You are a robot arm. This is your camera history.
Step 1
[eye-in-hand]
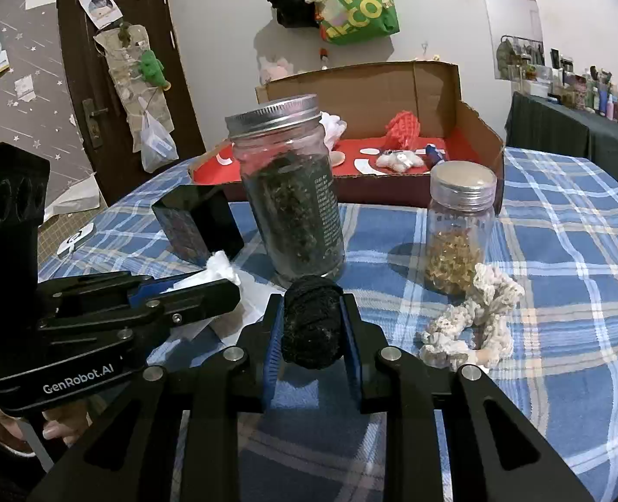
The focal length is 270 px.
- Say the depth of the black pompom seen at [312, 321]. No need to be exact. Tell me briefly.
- Close to 0.10 meters.
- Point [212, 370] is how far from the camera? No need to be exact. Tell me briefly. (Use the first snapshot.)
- I'd say 0.07 meters.
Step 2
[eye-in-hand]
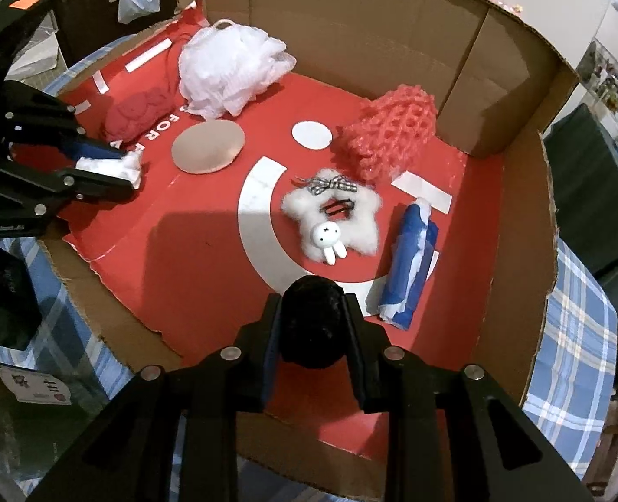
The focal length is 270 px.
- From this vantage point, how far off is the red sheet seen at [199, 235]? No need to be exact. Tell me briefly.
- Roughly 0.15 meters.
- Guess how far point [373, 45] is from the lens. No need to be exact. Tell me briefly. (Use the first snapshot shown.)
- About 0.93 meters.
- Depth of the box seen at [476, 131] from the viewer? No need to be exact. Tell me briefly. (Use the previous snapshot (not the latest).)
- It's 0.25 meters away.
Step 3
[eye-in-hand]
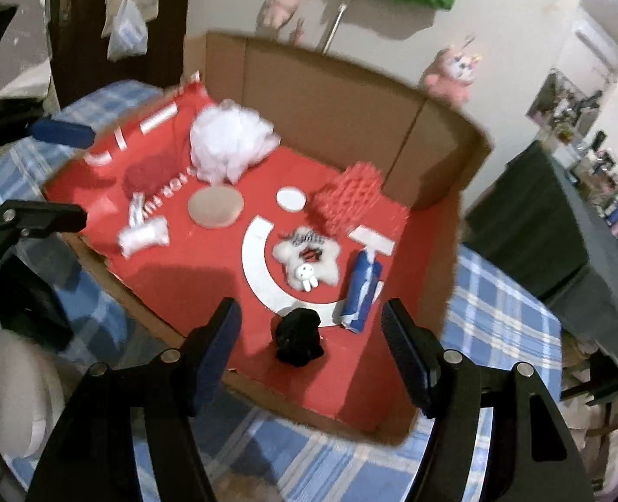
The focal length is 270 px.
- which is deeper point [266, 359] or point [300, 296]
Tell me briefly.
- I think point [300, 296].
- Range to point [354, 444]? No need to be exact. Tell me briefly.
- I'd estimate 0.16 meters.
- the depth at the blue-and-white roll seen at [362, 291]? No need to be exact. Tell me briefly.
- I'd say 0.22 meters.
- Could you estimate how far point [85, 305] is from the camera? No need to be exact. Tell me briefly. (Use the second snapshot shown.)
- I'd say 0.09 meters.
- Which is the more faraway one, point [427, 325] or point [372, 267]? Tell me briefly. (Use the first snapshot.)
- point [372, 267]
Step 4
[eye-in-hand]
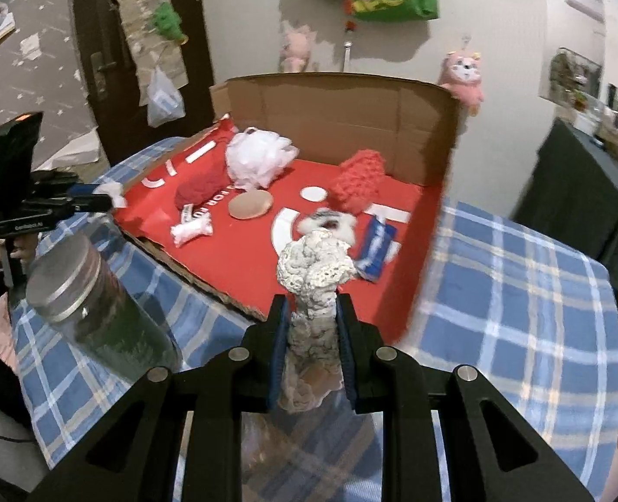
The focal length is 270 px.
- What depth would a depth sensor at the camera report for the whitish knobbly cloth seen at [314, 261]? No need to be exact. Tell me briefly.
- Its depth is about 0.11 meters.
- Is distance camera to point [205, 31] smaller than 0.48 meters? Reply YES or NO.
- NO
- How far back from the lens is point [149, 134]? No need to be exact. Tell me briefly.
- Depth: 1.16 meters.
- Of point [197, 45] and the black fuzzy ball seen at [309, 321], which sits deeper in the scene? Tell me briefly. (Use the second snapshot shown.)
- Point [197, 45] is deeper.
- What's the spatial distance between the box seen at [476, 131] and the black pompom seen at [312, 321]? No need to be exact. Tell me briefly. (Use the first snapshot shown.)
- approx 0.30 meters
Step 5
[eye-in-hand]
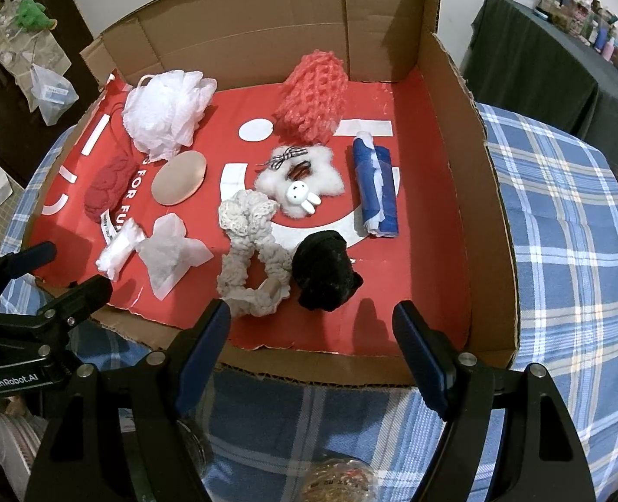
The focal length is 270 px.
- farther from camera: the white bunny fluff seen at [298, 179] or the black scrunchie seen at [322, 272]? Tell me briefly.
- The white bunny fluff.
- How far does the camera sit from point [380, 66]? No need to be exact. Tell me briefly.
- Depth: 0.21 meters.
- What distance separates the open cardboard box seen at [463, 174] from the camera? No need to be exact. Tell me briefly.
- About 0.13 meters from the camera.
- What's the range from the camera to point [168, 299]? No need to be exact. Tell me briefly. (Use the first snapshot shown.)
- About 0.11 meters.
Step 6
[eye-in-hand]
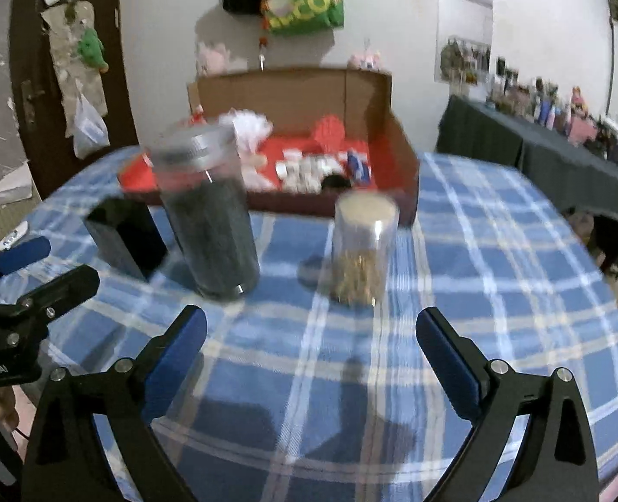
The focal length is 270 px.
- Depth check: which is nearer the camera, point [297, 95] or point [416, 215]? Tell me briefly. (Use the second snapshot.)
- Point [416, 215] is in front.
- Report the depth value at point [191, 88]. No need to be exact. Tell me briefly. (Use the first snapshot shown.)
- Roughly 1.38 meters.
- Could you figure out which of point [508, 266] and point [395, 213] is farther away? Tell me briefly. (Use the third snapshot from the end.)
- I'd go with point [395, 213].
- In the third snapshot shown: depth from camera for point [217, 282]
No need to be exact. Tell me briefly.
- About 0.22 meters from the camera.
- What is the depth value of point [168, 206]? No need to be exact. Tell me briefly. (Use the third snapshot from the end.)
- Looks like 0.33 meters.
